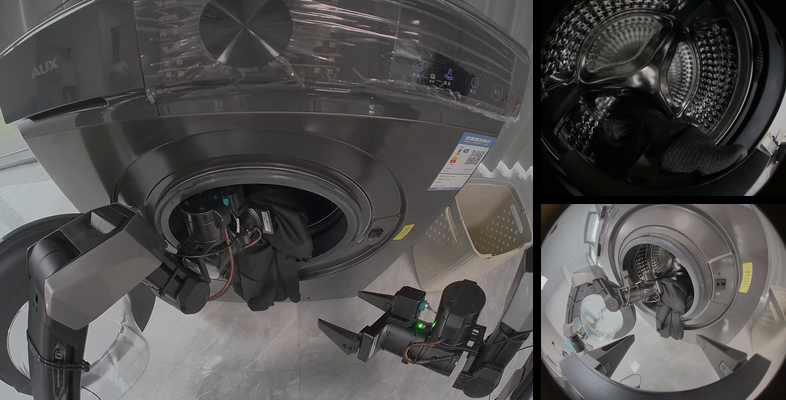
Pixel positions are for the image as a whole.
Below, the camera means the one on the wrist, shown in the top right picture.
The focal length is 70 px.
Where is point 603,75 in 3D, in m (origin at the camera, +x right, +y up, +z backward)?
(-0.176, 0.066, -0.149)

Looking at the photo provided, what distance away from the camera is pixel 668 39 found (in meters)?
0.178

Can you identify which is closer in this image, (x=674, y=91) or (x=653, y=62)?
(x=653, y=62)

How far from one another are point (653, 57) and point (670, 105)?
204 mm

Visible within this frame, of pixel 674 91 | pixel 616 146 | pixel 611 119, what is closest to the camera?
pixel 616 146

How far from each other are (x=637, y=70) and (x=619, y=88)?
0.258ft

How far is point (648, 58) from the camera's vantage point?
16.9 centimetres

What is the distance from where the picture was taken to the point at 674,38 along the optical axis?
18.1 centimetres

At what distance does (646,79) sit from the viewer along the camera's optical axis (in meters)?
0.193

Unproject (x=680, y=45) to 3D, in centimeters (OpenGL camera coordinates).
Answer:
(6.9, 20.5, -21.4)

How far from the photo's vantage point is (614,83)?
16.7cm

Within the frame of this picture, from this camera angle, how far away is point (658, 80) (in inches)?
8.27

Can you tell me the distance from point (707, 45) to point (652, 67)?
234 millimetres

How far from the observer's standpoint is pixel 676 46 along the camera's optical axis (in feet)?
0.665

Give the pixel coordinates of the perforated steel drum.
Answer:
[678,71]

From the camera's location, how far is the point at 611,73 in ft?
0.503

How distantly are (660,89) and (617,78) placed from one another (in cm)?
13.9

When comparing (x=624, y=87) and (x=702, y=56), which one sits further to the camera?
(x=702, y=56)
